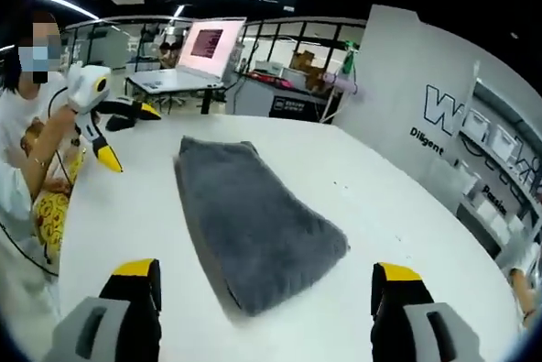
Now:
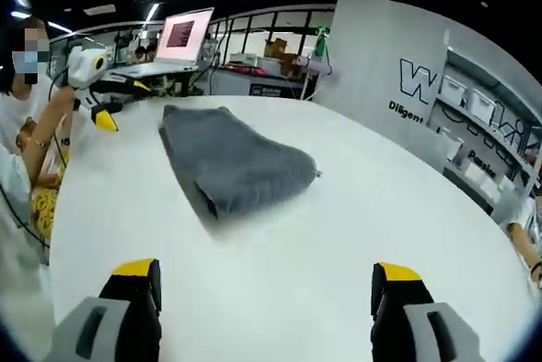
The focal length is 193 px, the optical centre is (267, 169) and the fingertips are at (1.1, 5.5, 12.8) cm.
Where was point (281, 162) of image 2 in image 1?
[310, 239]
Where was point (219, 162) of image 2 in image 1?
[241, 234]
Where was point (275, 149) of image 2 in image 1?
[304, 217]
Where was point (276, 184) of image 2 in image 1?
[304, 272]
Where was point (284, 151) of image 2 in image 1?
[313, 221]
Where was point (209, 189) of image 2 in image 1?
[230, 278]
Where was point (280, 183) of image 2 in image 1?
[308, 271]
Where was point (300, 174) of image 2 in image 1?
[329, 254]
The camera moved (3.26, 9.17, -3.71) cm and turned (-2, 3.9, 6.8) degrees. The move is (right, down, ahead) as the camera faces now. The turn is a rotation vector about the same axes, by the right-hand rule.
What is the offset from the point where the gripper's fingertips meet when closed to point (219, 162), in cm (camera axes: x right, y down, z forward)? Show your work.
In image 1: (241, 234)
Lens distortion: small
Corrected for the turn = (241, 234) rotated by (2, -3.9, -6.8) degrees = (235, 231)
Parallax in y = 231 - 162 = 69 px
Pixels from centre = 231 - 169 = 62 px
Depth = (focal length * move down - pixels from centre * move ahead) / parallax = (193 * 9.17 - 62 * (-3.71)) / 69 = (1769.81 - (-230.02)) / 69 = 1999.83 / 69 = 29.0 cm
Right of the camera ≈ -7.4 cm
Down from the camera ≈ -1.1 cm
Offset = (right, down, depth) - fingertips = (-7.4, -1.1, 29.0) - (1.1, 5.5, 12.8) = (-8.5, -6.6, 16.2) cm
Between the fingers? no
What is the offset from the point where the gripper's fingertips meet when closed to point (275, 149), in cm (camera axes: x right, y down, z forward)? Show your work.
In image 1: (304, 217)
Lens distortion: small
Corrected for the turn = (304, 217) rotated by (2, -3.9, -6.8) degrees = (295, 206)
Parallax in y = 206 - 149 = 57 px
Pixels from centre = 206 - 169 = 37 px
Depth = (focal length * move down - pixels from centre * move ahead) / parallax = (193 * 9.17 - 37 * (-3.71)) / 57 = (1769.81 - (-137.27)) / 57 = 1907.08 / 57 = 33.5 cm
Right of the camera = (x - centre x) * depth / focal length = (275 - 267) * 33.5 / 193 = 1.4 cm
Down from the camera = (y - centre y) * depth / focal length = (149 - 169) * 33.5 / 193 = -3.5 cm
Offset = (right, down, depth) - fingertips = (1.4, -3.5, 33.5) - (1.1, 5.5, 12.8) = (0.3, -9.0, 20.7) cm
Between the fingers? no
